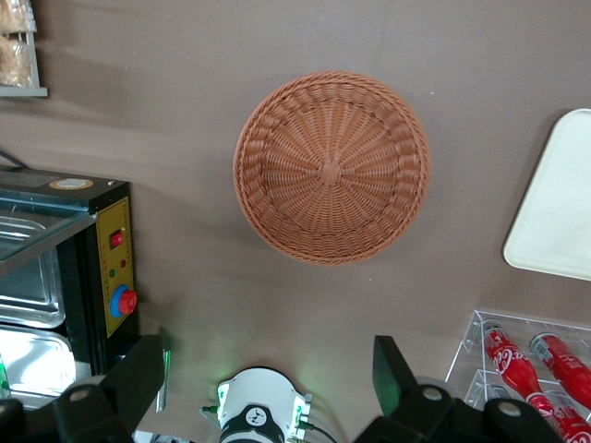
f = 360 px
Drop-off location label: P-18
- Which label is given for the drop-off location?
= P-18
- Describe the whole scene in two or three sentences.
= A round, reddish-brown woven basket lies empty near the top middle of a plain surface. On the left is a black machine with a yellow control panel and metal trays inside, with some wrapped items on a rack above it. On the right are a white tray and a clear container of red bottles, and black gripper parts and a white device show along the bottom edge.
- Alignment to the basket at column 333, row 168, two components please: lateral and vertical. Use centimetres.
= right by 7.1, up by 7.5
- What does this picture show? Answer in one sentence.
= A robot's wrist camera looks down at a table with a round woven basket, a small black and yellow machine with a glass front, a white tray and a clear container of red bottles.
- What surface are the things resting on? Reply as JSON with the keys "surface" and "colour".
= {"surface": "smooth, plain flat surface", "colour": "greyish brown"}
